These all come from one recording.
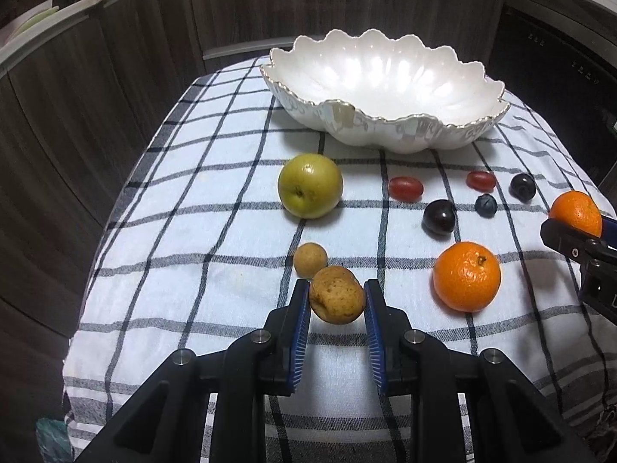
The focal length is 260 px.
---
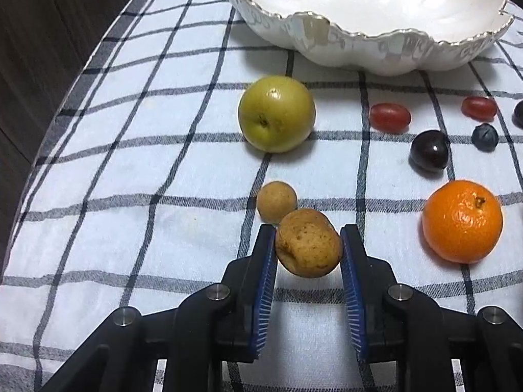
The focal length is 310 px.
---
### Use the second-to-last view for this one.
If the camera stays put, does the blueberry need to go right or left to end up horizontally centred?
Left

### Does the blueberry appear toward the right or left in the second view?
Right

